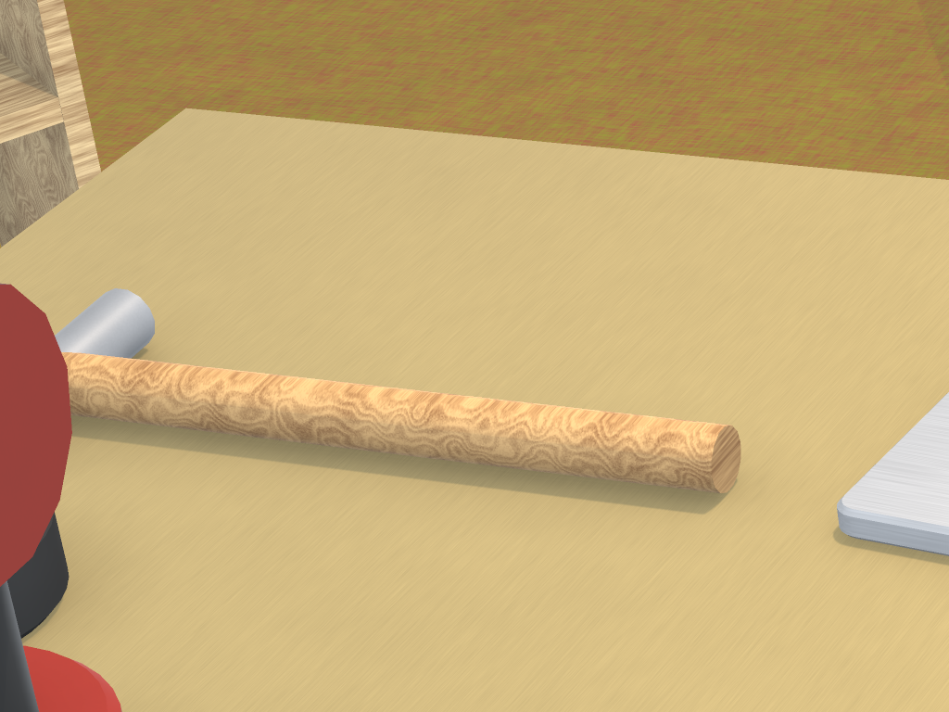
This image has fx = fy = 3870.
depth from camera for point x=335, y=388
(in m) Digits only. 1.46
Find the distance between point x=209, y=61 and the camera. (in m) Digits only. 4.01
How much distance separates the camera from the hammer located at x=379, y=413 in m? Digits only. 1.45
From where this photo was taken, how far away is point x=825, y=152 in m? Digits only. 3.58
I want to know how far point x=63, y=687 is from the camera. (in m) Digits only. 1.28
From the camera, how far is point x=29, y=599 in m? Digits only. 1.38
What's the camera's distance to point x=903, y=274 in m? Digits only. 1.53
